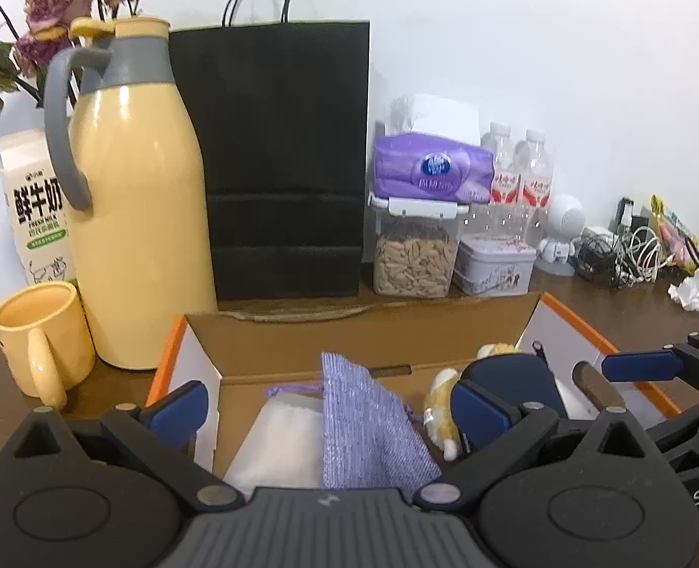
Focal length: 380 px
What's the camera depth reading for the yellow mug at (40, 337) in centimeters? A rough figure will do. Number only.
23
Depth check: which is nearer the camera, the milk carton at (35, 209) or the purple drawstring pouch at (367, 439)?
purple drawstring pouch
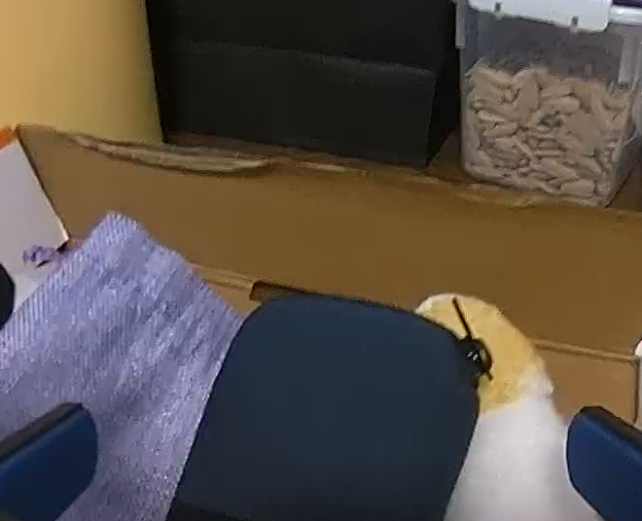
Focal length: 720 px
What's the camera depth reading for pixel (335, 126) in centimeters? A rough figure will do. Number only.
46
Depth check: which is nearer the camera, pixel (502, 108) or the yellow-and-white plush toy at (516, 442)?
yellow-and-white plush toy at (516, 442)
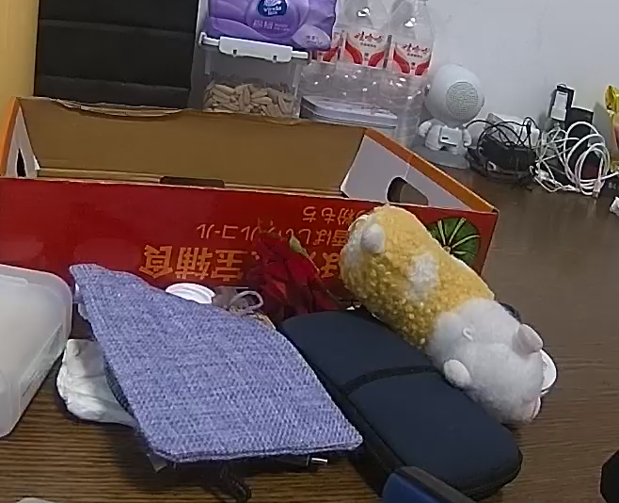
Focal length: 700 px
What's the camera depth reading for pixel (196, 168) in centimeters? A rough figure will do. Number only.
63
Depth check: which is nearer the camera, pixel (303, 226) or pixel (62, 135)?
pixel (303, 226)
